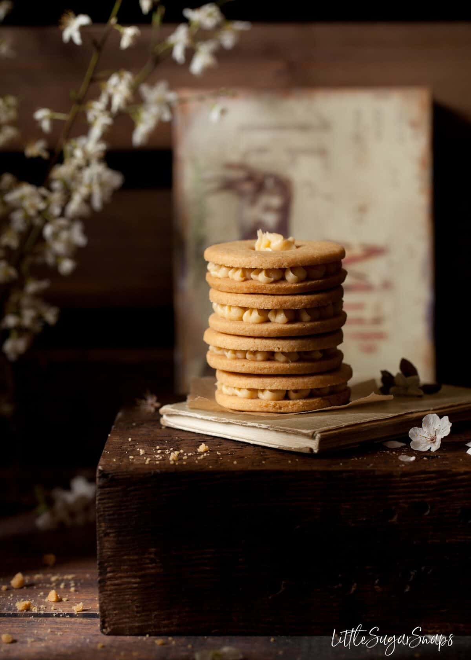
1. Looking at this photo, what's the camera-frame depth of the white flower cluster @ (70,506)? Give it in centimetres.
69.8 centimetres.
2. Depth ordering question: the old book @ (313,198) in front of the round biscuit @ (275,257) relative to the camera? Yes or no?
No.
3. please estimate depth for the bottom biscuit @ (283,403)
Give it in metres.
0.543 metres.
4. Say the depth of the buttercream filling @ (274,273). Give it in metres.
0.537 metres.
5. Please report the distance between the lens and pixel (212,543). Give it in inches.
20.3 inches.
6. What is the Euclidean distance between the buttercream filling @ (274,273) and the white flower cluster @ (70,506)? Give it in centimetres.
22.9 centimetres.
